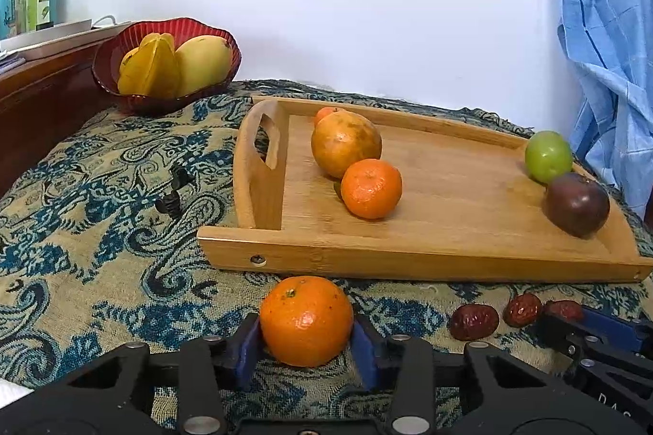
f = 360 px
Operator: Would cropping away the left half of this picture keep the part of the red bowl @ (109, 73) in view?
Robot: No.
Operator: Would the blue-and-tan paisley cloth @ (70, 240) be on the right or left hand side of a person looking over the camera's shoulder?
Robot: Left.
